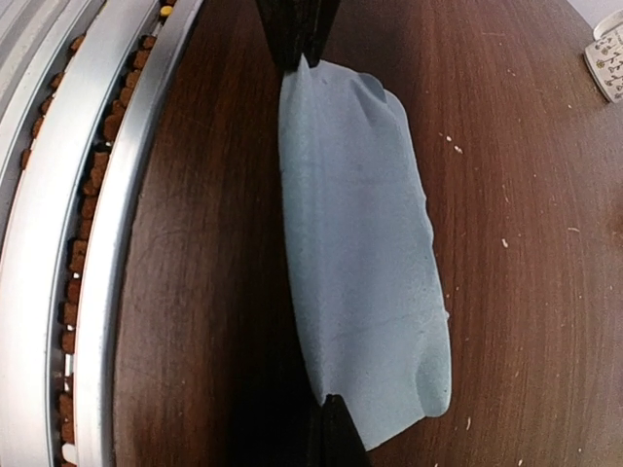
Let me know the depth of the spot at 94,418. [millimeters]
71 mm or so.
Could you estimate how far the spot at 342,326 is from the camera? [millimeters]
97 mm from the camera.
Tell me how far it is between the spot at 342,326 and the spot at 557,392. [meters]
Looks like 0.157 m.
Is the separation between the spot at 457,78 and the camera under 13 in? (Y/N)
Y
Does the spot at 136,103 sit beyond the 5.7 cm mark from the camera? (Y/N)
Y
